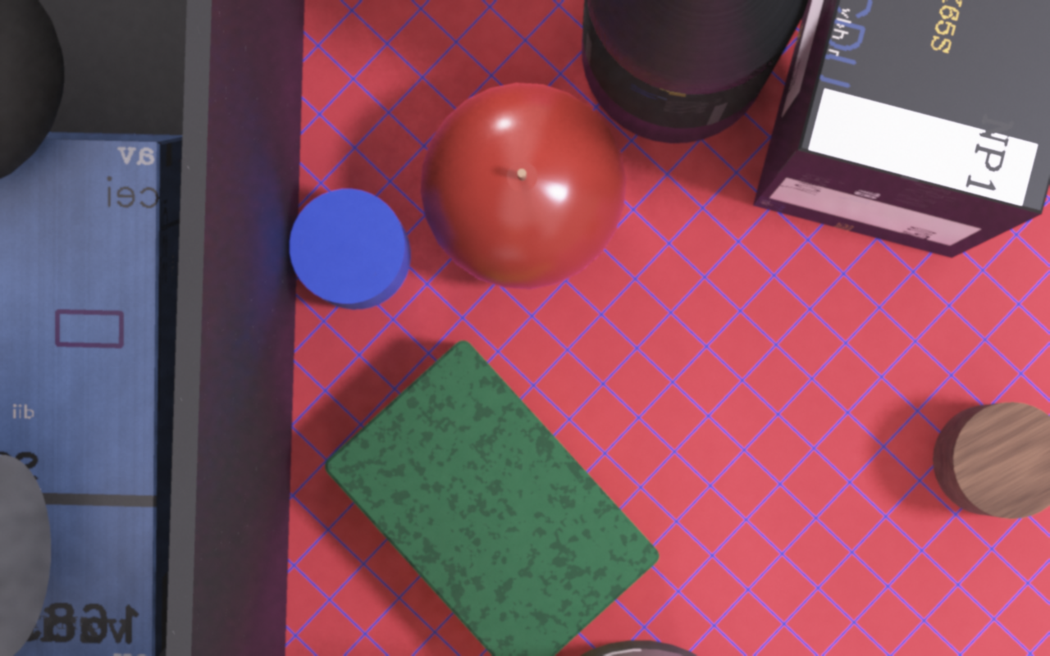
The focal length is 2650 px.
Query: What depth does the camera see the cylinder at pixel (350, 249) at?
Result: The depth is 802mm.
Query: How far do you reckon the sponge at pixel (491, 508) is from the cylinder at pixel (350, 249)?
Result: They're about 89mm apart.
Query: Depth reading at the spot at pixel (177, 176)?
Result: About 790mm from the camera.
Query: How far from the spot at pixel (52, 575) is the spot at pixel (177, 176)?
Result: I'd say 124mm.
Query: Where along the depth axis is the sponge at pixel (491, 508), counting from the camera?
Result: About 801mm.
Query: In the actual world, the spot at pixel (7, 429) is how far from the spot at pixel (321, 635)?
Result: ~130mm
